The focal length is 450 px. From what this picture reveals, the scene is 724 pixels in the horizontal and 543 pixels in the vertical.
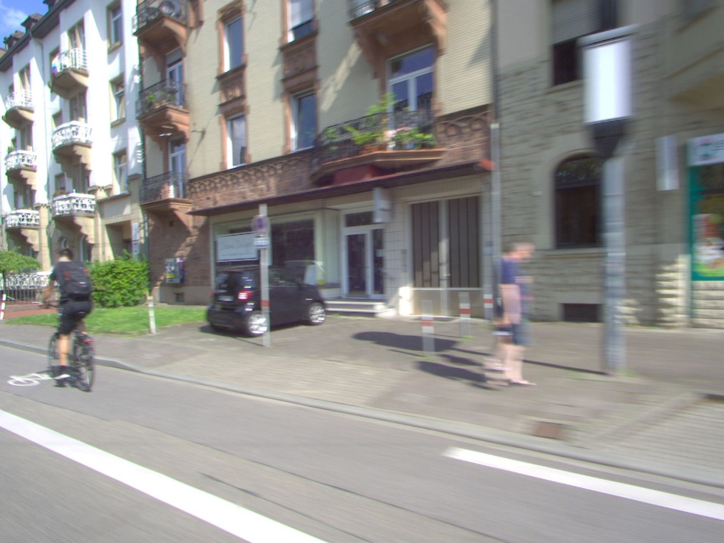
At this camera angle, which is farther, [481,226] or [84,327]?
[481,226]

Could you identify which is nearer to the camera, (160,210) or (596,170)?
(596,170)

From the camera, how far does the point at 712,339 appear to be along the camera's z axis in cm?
768

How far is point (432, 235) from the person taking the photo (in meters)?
12.2

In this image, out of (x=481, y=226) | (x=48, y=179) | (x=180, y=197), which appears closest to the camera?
(x=481, y=226)

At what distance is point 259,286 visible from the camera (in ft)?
32.7

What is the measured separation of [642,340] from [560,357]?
1964 millimetres

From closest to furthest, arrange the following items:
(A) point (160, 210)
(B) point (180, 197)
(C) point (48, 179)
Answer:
(B) point (180, 197) → (A) point (160, 210) → (C) point (48, 179)

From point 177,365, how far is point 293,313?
354 cm

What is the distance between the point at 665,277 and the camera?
882 cm

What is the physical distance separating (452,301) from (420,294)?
37.8 inches

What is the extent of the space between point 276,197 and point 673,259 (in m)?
10.4

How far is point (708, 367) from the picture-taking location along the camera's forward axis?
19.5ft

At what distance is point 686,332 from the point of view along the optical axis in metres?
8.35

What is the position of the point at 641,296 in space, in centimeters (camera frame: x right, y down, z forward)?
(567, 49, 914)

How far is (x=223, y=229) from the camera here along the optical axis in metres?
17.9

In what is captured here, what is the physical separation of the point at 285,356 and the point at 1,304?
18.2 m

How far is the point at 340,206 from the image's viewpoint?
14.2 meters

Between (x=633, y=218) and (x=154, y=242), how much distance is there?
18.7 meters

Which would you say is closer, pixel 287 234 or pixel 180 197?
pixel 180 197

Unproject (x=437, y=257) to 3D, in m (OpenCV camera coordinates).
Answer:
(2.06, -0.37, 12.19)

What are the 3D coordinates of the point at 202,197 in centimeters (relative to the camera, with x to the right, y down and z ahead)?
(-649, -288, 1803)

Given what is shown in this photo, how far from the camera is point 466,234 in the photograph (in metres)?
11.6
